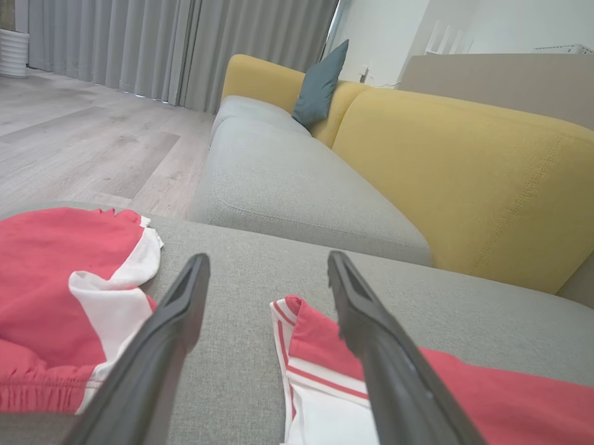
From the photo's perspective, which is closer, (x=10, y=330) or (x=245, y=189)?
(x=10, y=330)

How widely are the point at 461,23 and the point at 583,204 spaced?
1.502 meters

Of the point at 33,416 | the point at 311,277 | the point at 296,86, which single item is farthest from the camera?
the point at 296,86

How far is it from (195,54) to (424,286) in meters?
3.556

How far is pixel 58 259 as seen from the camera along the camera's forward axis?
21.0 cm

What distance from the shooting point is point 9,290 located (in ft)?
0.552

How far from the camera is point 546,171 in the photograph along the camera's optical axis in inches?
24.80

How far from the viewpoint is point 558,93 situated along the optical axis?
937 mm

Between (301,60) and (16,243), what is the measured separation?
3.718m

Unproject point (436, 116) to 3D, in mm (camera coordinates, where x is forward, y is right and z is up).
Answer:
(948, 411, 314)

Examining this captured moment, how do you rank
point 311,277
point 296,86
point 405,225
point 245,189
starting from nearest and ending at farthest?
1. point 311,277
2. point 245,189
3. point 405,225
4. point 296,86

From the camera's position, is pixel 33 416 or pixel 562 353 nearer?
pixel 33 416

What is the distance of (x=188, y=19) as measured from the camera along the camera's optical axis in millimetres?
3017

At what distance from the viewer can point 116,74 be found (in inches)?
121.34

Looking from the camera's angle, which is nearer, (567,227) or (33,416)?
(33,416)

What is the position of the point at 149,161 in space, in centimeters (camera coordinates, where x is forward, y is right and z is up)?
(157.2, -79.4, 33.4)

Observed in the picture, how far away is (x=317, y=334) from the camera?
23.0 cm

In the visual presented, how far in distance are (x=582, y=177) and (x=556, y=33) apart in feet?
3.345

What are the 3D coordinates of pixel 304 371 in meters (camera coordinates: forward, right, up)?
(0.221, 0.005, -0.111)

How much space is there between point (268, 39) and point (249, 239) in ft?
11.421

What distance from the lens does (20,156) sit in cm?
116.1

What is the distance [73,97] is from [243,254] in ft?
9.310

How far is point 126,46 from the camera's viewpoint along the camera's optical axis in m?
2.987
